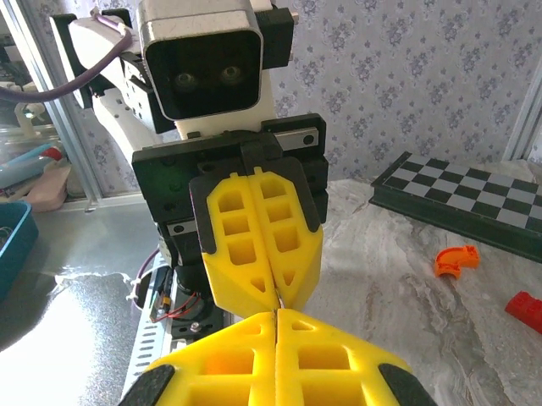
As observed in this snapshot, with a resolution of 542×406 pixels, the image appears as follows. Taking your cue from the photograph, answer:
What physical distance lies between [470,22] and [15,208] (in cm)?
95.5

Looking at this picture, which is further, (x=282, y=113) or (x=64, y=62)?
(x=282, y=113)

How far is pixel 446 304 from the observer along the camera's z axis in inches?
18.13

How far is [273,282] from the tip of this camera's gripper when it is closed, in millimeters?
32

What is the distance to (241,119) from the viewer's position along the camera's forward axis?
18.0cm

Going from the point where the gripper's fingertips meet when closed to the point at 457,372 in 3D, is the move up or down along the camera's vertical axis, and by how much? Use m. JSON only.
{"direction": "down", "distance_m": 0.162}

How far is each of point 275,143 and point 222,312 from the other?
365mm

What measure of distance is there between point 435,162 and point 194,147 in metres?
0.673

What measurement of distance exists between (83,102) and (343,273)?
1.484ft

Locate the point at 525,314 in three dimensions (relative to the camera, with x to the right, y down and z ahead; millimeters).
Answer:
(327, 143, 423)

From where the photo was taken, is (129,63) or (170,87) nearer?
(170,87)

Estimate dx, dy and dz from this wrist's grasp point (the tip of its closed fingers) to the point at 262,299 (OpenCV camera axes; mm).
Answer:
(-5, 0, 27)

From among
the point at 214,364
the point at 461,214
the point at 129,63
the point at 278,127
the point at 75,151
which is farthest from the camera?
the point at 75,151

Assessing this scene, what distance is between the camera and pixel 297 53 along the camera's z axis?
0.644 metres

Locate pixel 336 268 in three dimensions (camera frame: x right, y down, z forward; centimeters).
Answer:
(10.3, 10.4, 53.0)

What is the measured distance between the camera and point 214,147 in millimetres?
160

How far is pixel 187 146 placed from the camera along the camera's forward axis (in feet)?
0.526

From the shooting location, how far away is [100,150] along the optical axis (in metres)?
0.709

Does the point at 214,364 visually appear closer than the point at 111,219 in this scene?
Yes

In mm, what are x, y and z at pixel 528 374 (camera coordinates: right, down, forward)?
(293, 196, 376)

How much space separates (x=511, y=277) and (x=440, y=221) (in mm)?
139

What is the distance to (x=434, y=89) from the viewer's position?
0.719 meters

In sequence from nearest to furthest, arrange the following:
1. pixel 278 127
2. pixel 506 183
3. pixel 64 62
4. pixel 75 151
1. pixel 278 127
2. pixel 64 62
3. pixel 506 183
4. pixel 75 151

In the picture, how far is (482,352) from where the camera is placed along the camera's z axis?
40.0 centimetres

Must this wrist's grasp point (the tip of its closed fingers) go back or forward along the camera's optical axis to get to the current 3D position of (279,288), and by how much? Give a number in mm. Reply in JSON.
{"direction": "forward", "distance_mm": 30}

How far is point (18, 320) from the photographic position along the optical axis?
1.573ft

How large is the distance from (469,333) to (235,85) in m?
0.447
